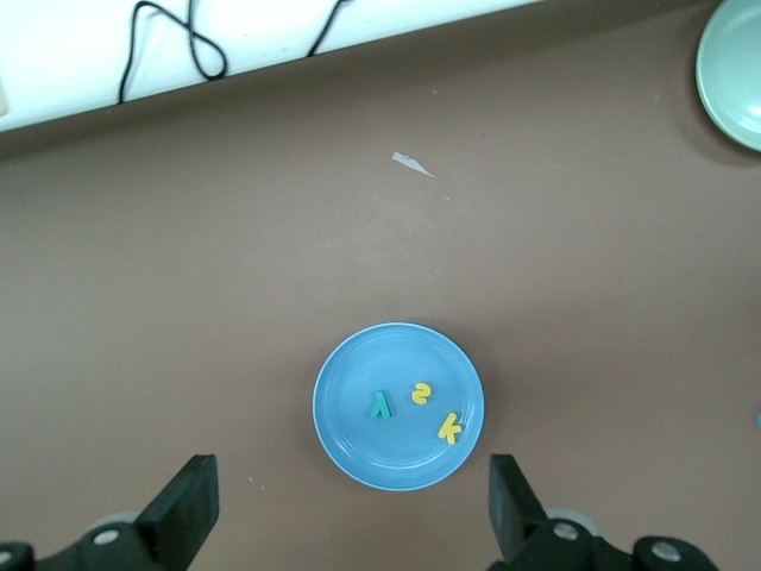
The span of the blue plate at (397, 452) from edge to edge is 19.8cm.
